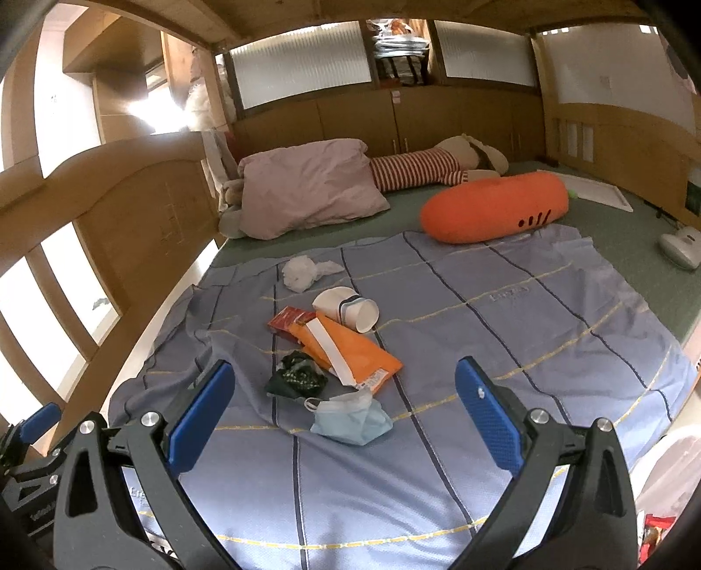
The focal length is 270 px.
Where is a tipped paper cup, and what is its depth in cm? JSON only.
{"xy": [349, 308], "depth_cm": 39.8}
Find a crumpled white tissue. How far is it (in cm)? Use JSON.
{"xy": [302, 271], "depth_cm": 52.8}
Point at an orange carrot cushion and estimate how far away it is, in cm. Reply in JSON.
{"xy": [496, 205], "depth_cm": 51.5}
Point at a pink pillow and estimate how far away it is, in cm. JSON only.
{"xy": [306, 189], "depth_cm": 83.3}
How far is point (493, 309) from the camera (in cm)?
38.9
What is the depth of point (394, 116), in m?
1.164
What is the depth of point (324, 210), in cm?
81.2
